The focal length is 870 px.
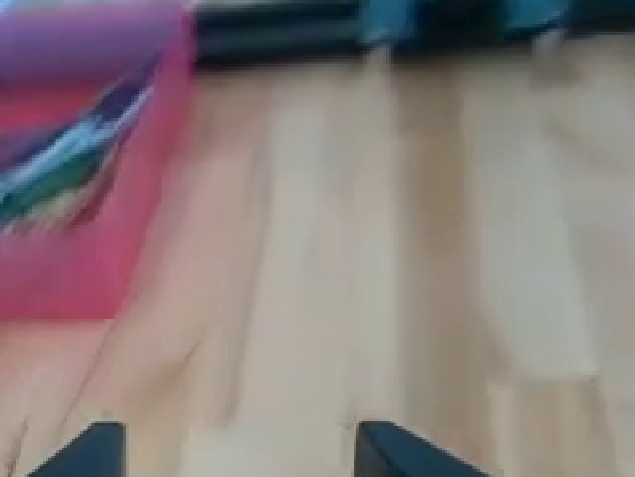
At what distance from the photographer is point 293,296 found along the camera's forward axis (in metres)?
0.451

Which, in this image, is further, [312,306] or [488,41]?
[488,41]

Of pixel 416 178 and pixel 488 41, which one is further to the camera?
pixel 488 41

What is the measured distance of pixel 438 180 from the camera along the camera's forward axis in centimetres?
51.1

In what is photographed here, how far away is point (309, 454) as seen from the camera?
373 mm

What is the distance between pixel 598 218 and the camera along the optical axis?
1.547 ft

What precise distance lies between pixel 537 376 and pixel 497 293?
0.055 meters

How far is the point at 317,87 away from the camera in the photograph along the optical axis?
60.7 cm

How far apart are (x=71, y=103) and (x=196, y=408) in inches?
12.62

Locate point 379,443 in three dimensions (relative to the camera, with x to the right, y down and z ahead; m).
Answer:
(0.007, 0.024, 0.101)

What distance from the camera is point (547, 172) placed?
1.661 ft

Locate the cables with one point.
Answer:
(28, 143)

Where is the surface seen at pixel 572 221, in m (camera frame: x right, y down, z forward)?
(0.126, -0.007, 0.472)

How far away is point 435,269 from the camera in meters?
0.456

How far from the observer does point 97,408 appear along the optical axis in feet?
1.323

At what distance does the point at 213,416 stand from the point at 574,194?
22.9 centimetres

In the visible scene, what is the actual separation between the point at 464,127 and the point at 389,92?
6.5cm

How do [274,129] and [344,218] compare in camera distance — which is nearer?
[344,218]
